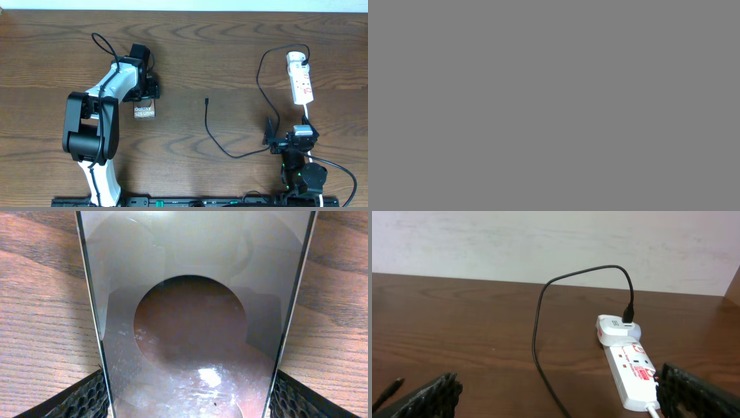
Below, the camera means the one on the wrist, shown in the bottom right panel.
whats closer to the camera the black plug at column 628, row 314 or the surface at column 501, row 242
the black plug at column 628, row 314
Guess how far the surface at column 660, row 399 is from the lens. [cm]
9.5 centimetres
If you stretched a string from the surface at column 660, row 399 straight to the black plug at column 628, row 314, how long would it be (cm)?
26.0 centimetres
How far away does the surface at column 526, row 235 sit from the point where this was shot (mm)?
539 millimetres
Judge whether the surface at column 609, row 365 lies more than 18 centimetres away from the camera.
yes
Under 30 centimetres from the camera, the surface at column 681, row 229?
no
